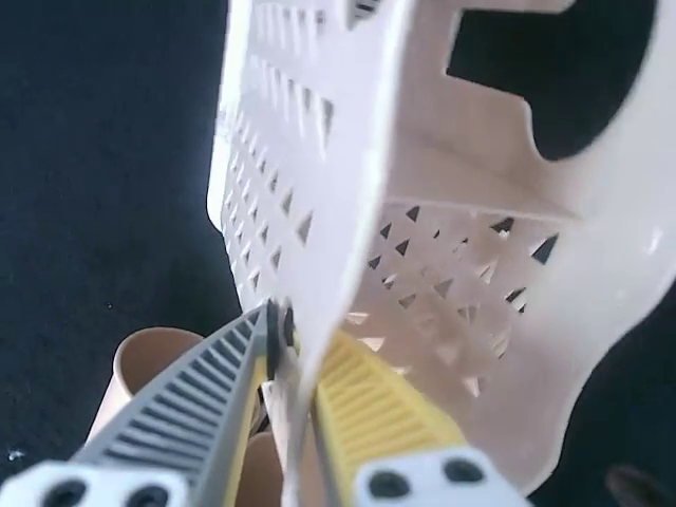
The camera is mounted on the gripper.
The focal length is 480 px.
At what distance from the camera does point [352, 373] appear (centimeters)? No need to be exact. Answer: 11 cm
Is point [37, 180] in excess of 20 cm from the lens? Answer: yep
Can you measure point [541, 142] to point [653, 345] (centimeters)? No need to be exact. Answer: 12 cm
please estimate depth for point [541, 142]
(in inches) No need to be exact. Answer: 10 in
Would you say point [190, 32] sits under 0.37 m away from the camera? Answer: yep
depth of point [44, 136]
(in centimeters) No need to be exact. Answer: 28 cm
